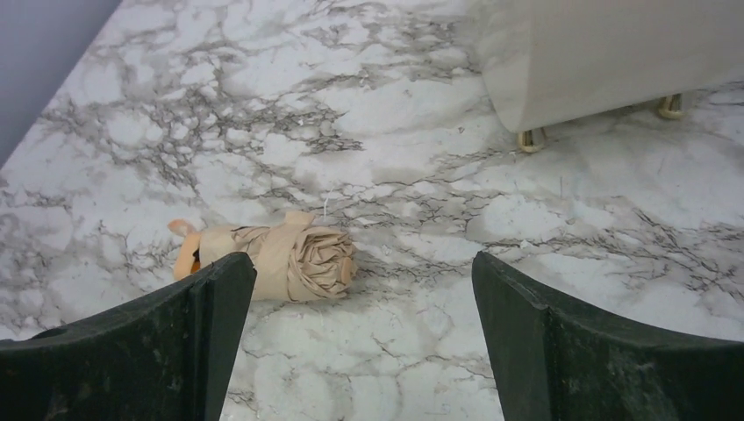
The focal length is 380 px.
Looking at the image, how far left or right of the fingertips is the fabric at pixel (301, 253)? Measure in m.
left by 0.054 meters
Along the tool's pointing axis, how far past the tip is the fabric at pixel (301, 253)? Measure in m.
0.093 meters
